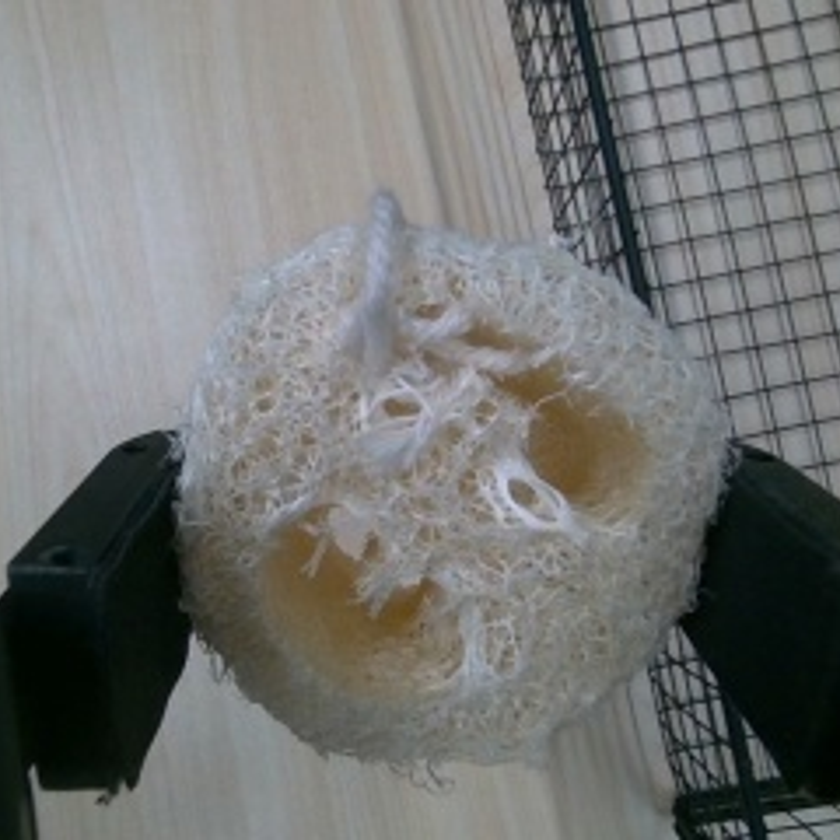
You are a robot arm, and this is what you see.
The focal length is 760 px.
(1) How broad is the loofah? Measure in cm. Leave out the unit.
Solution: 5.2
